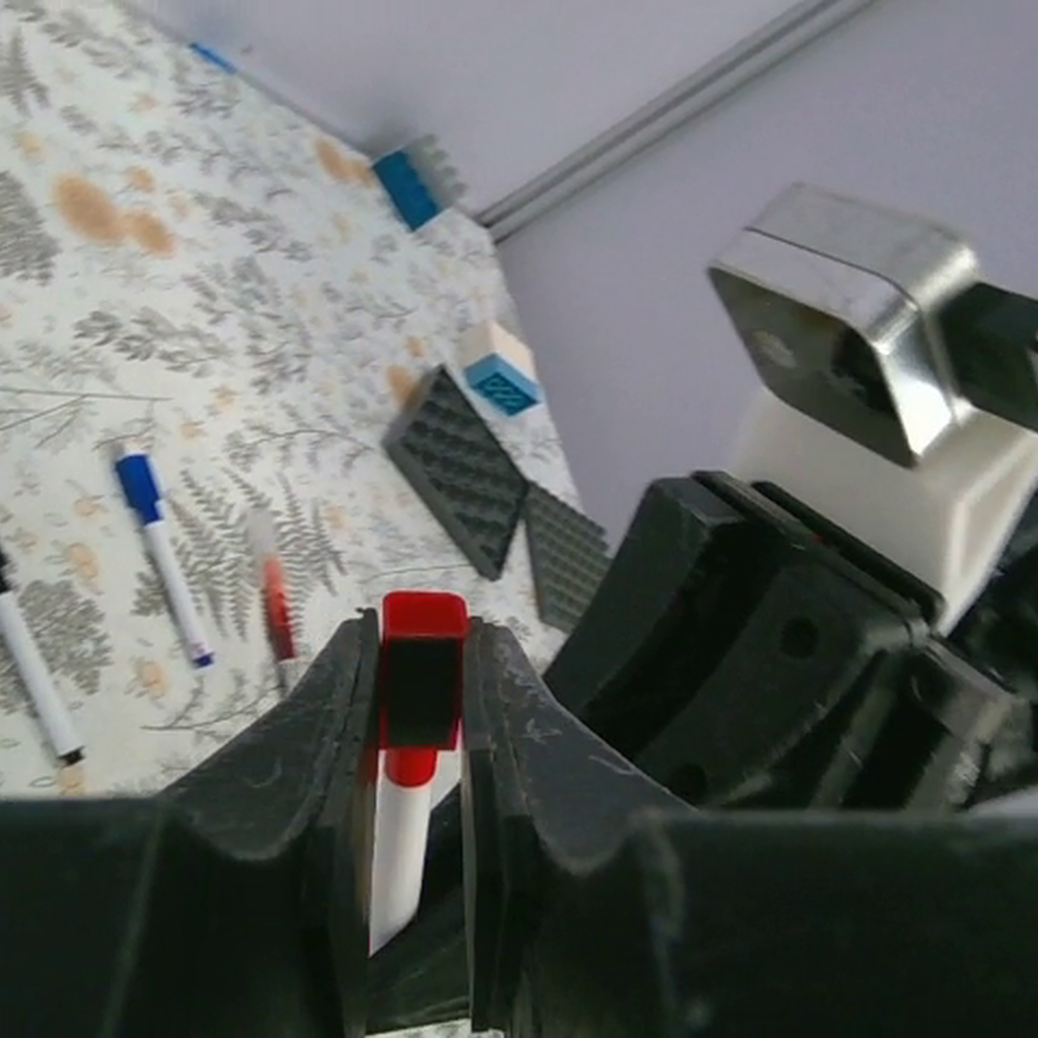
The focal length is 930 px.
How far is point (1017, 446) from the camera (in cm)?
15.7
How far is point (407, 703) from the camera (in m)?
0.142
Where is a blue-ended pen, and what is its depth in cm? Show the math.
Location: (139, 476)
Edges: (128, 453), (211, 665)
Size in pixels = sqrt((211 - 128)^2 + (665 - 453)^2) = 228 px
Physical size: about 10.6 cm
Distance = focal length * physical size / size in pixels = 930 * 10.6 / 228 = 43.2 cm
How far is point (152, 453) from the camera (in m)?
0.459
